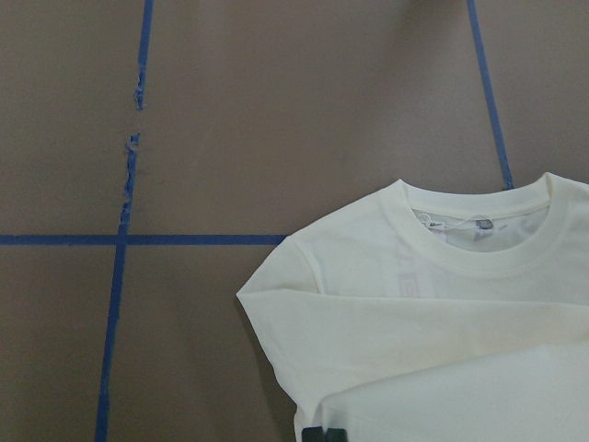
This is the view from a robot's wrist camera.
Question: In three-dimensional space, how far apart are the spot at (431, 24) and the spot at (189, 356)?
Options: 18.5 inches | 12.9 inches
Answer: 18.5 inches

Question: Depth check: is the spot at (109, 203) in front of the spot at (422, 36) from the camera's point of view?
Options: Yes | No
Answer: Yes

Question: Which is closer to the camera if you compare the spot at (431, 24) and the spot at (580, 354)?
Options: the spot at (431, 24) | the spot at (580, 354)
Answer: the spot at (580, 354)

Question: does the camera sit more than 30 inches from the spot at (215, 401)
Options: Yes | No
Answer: No

